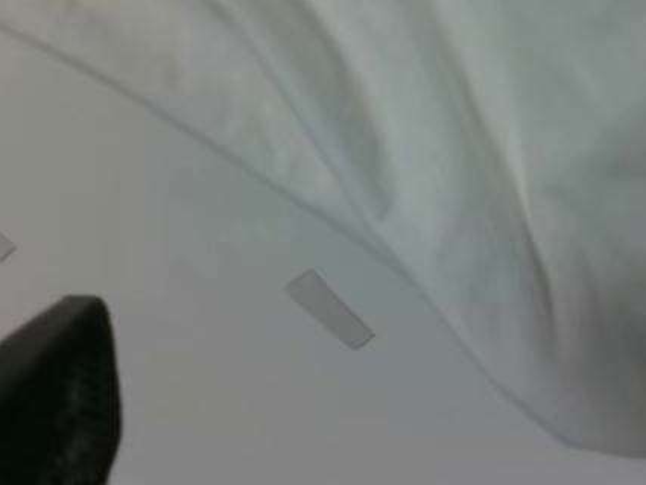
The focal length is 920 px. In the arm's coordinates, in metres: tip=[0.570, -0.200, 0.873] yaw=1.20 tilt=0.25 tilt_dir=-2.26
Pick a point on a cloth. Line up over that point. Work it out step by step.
Cloth: pixel (528, 58)
Going straight down, the gripper lands at: (549, 85)
Gap right in the image ≈ -0.006 m
Gap up in the image ≈ 0.007 m
Image right, in the arm's axes = (cos(yaw), sin(yaw)) = (cos(1.20), sin(1.20)) = (0.362, 0.932)
Image up, in the arm's axes = (-sin(yaw), cos(yaw)) = (-0.932, 0.362)
Move = gap right × image right + gap up × image up = -0.006 × (0.362, 0.932) + 0.007 × (-0.932, 0.362) = (-0.009, -0.003) m
Goal = tip + move = (0.570, -0.200) + (-0.009, -0.003) = (0.561, -0.203) m
Distance to move = √((-0.009)² + (-0.003)²) = 0.009 m
Lined up already (within 0.02 m)? 0.009 < 0.02, so yes
